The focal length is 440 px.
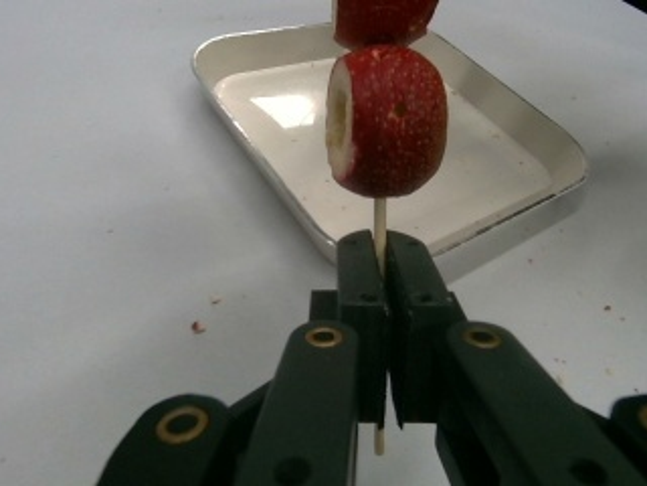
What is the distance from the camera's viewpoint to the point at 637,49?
1.177 ft

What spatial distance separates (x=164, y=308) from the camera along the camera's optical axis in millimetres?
138

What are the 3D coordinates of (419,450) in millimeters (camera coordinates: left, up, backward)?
(-27, -58, -123)

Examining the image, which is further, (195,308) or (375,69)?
(195,308)

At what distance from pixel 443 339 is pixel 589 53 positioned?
1.205ft

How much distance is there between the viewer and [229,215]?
0.545 ft

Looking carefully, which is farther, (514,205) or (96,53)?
(96,53)

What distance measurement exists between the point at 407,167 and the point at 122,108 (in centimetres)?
16.4

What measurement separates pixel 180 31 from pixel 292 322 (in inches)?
7.42

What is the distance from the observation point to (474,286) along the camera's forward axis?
16.6 cm

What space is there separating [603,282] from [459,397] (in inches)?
6.10

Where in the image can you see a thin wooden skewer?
[379, 217]

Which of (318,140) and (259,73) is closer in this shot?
(318,140)

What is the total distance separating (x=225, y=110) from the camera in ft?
0.577

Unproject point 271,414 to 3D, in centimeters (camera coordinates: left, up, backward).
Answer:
(0.6, -2.0, -5.2)

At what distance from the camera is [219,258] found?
6.04 inches

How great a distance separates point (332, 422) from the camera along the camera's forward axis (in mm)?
51

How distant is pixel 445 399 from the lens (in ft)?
0.221
